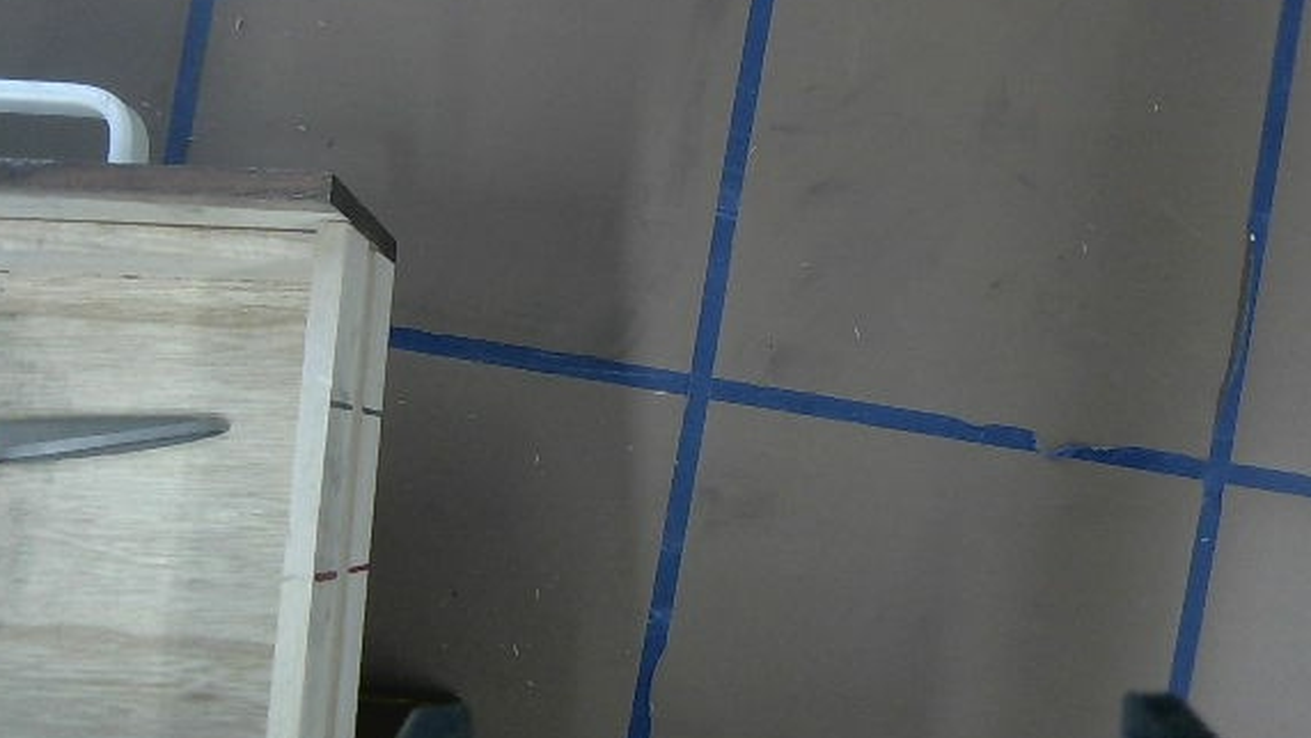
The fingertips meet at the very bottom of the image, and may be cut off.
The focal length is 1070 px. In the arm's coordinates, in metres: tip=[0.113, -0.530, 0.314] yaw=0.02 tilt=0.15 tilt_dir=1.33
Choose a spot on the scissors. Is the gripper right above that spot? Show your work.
Scissors: pixel (42, 436)
Going straight down, the gripper lands at: (717, 496)
Error right in the image ≈ -0.230 m
Error up in the image ≈ 0.037 m
Image right, in the arm's axes = (cos(yaw), sin(yaw)) = (cos(0.02), sin(0.02)) = (1.000, 0.020)
Image up, in the arm's axes = (-sin(yaw), cos(yaw)) = (-0.020, 1.000)
Move = error right × image right + error up × image up = -0.230 × (1.000, 0.020) + 0.037 × (-0.020, 1.000) = (-0.231, 0.032) m
Goal = tip + move = (0.113, -0.530) + (-0.231, 0.032) = (-0.118, -0.498) m
Length of the move = √((-0.231)² + 0.032²) = 0.233 m
Lined up (within 0.02 m)? 0.233 ≥ 0.02, so no
